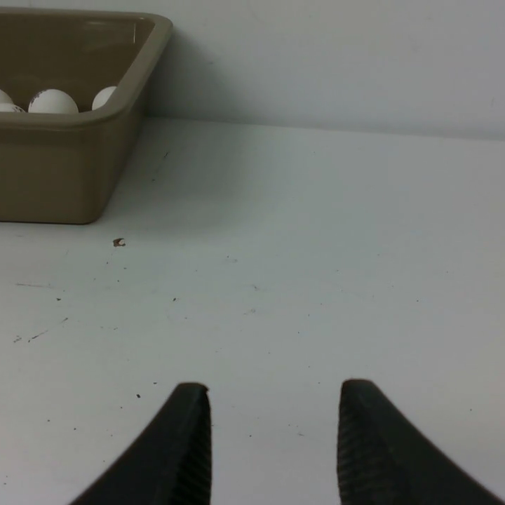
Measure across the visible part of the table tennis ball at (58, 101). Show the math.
Physical span: about 3.3 cm
Edges: (31, 101), (73, 101)
Span in the image = 73 - 31 = 42 px
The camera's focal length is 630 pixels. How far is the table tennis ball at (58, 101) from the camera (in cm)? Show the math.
Depth = focal length * physical span / span in the image = 630 * 3.3 / 42 = 49.5 cm
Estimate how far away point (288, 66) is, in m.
0.55
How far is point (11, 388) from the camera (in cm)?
31.9
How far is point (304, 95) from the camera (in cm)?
56.8
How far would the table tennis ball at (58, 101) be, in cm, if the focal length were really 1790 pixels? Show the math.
Depth = focal length * physical span / span in the image = 1790 * 3.3 / 42 = 140.6 cm
